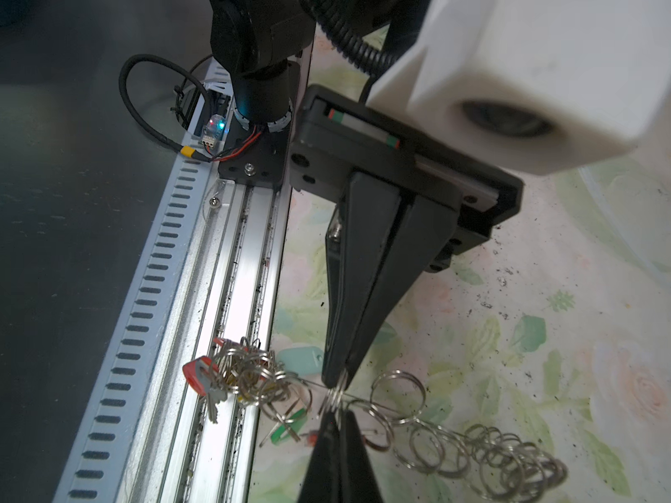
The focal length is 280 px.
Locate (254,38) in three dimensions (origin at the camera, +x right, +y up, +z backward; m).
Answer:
(-0.066, 0.162, -0.239)

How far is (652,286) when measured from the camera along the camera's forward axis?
33.5 cm

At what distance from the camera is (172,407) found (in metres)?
0.22

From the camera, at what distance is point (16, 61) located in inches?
13.79

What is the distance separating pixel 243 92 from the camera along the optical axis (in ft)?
1.00

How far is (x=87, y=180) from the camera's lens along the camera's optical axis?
0.30 m

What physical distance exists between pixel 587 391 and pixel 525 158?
32.9 centimetres

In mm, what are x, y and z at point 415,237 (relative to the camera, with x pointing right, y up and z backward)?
(31, 5, -111)

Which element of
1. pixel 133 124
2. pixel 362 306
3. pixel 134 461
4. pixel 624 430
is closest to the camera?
pixel 362 306

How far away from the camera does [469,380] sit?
259 mm

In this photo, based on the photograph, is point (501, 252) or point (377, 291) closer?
point (377, 291)

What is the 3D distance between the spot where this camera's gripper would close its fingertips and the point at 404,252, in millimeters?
64

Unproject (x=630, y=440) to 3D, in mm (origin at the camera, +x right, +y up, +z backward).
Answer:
(280, -167, -255)

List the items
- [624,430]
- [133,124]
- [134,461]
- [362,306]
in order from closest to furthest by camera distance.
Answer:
[362,306]
[134,461]
[624,430]
[133,124]

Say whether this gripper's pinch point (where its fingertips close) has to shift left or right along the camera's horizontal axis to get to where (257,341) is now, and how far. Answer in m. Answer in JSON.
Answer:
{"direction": "left", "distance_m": 0.071}

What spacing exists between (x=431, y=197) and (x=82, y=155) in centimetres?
37.3

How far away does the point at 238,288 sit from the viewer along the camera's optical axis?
0.894 ft

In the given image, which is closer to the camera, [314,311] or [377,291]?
[377,291]

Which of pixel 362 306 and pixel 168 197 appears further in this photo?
pixel 168 197

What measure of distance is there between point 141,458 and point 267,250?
18.7cm

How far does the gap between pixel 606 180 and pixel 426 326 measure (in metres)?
0.36

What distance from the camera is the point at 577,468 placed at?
0.784 ft

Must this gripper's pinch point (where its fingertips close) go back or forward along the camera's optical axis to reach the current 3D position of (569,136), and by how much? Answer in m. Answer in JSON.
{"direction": "back", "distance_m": 0.043}

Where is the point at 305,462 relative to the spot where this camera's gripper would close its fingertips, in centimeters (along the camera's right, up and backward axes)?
(-2.4, -10.2, -12.6)

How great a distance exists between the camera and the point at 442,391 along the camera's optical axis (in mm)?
252

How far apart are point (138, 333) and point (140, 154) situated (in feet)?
0.62

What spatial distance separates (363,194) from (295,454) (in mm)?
209
